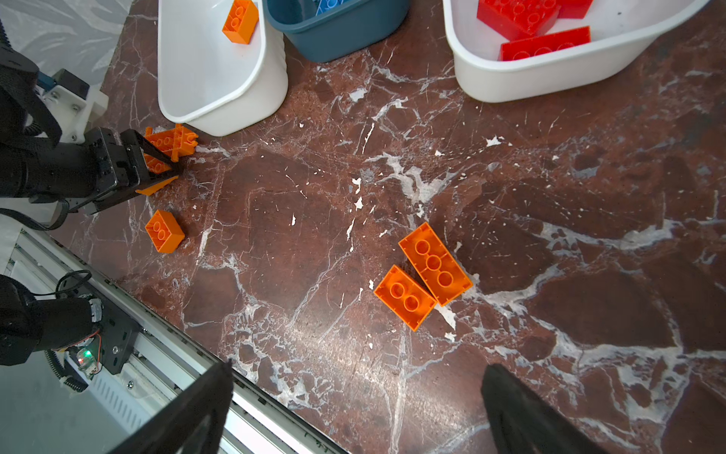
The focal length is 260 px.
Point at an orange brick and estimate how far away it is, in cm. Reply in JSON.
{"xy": [447, 281], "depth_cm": 22.2}
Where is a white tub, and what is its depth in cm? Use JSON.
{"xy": [223, 81], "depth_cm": 37.8}
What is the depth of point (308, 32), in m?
0.268
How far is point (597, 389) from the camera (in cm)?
19.3
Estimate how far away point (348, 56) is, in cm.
31.3
